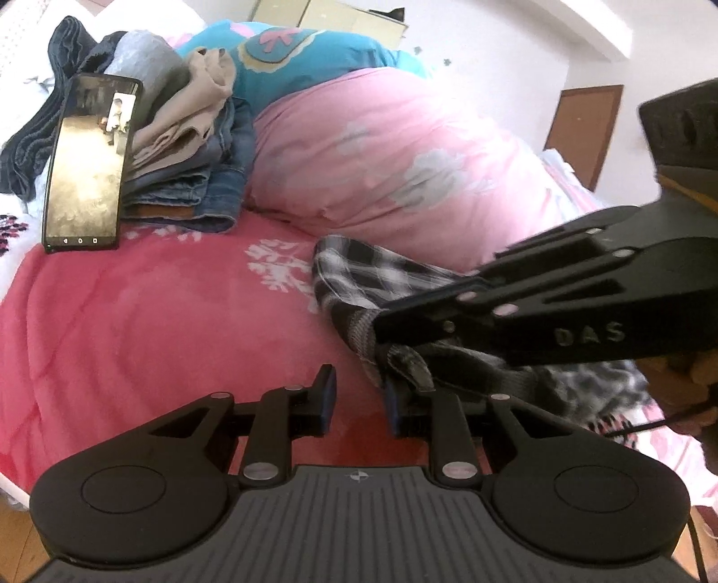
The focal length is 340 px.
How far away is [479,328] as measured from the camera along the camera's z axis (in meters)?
0.11

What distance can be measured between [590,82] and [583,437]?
338.5cm

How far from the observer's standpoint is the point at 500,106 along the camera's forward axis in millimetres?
2434

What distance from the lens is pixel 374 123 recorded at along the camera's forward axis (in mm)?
374

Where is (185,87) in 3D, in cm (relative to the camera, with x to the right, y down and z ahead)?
(-15.5, -18.5, 22.5)

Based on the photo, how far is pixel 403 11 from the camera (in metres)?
1.83

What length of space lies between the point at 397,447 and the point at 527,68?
3408 mm

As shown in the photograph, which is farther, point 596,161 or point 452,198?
point 596,161

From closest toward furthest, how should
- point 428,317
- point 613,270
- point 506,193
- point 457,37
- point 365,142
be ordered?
1. point 613,270
2. point 428,317
3. point 365,142
4. point 506,193
5. point 457,37

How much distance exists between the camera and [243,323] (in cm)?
19.9

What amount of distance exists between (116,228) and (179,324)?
0.453ft

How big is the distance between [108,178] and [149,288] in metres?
0.12

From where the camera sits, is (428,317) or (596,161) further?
(596,161)

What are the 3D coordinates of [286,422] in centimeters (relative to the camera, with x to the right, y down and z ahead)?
(-1.9, 3.2, 8.1)

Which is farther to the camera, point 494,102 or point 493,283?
point 494,102

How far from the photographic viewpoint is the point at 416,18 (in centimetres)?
206.0

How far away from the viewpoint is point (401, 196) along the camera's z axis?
1.294ft

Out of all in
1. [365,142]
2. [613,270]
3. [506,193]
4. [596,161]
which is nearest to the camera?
[613,270]

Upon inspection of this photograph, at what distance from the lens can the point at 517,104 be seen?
242.7cm

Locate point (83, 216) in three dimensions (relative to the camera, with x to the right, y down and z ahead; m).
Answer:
(-0.229, -0.066, 0.201)

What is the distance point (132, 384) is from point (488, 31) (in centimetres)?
336.2

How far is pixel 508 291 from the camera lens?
10.9 centimetres

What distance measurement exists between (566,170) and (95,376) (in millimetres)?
1065
